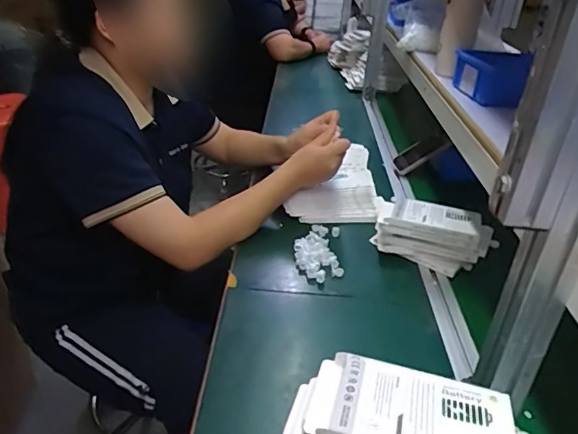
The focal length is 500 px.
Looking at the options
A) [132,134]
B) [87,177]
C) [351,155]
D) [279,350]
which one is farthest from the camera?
[351,155]

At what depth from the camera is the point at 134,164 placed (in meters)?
0.76

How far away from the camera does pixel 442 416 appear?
379mm

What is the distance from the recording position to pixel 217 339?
0.63 m

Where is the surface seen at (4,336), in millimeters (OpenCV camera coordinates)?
(-518, 217, 902)

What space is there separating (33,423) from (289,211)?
0.79 metres

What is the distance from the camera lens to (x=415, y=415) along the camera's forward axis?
0.38 meters

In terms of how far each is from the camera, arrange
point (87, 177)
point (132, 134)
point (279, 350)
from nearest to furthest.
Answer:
point (279, 350)
point (87, 177)
point (132, 134)

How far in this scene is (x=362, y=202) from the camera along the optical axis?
93.1cm

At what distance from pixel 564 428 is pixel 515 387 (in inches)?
4.45

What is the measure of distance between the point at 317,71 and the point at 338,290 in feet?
4.57

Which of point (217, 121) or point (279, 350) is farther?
point (217, 121)

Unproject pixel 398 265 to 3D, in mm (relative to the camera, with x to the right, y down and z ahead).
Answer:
(176, 78, 793)

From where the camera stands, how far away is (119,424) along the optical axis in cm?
113.6

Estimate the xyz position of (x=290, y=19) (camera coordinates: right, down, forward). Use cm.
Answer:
(0.4, -83.9, 210.5)

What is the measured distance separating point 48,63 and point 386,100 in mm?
1065

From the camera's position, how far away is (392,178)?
1116 mm

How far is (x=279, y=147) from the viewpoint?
3.244 ft

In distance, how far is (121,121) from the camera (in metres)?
0.76

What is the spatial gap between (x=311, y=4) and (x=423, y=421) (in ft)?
7.87

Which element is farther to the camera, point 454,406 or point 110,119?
point 110,119

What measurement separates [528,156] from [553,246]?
0.291 ft

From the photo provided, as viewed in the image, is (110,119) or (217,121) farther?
(217,121)
